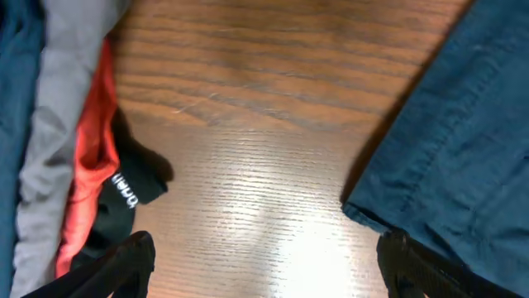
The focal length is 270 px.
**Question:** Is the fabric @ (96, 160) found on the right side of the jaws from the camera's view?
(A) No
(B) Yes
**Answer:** A

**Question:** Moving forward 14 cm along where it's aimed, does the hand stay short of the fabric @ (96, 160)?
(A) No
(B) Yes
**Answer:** A

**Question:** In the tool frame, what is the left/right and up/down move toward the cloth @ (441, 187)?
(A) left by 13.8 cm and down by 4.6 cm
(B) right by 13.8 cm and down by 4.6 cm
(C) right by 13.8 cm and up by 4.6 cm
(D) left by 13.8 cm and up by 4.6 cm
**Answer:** B

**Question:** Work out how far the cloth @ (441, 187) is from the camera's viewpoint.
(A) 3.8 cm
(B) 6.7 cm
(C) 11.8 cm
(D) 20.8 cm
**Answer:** D

